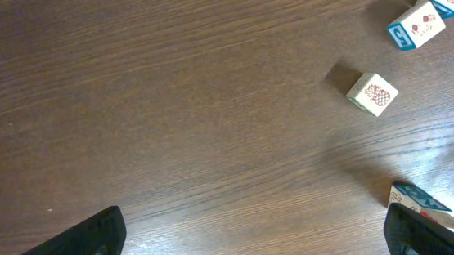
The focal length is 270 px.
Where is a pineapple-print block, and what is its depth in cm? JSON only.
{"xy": [373, 93], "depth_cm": 25.1}
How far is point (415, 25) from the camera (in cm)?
23.9
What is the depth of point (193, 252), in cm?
31.9
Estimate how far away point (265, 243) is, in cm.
31.4
